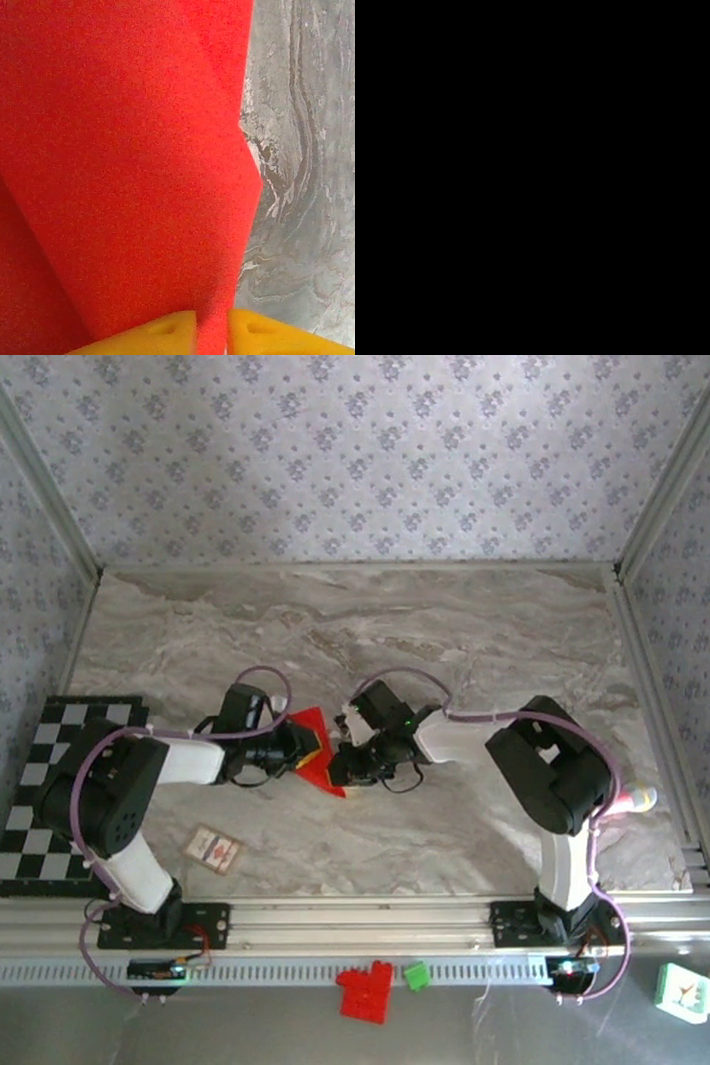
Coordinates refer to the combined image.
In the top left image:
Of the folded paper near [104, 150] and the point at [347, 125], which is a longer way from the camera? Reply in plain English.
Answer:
The point at [347, 125] is further away.
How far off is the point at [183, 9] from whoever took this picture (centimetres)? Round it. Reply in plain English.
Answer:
The depth is 8 cm.
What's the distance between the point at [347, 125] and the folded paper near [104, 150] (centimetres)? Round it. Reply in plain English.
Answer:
Around 14 cm.
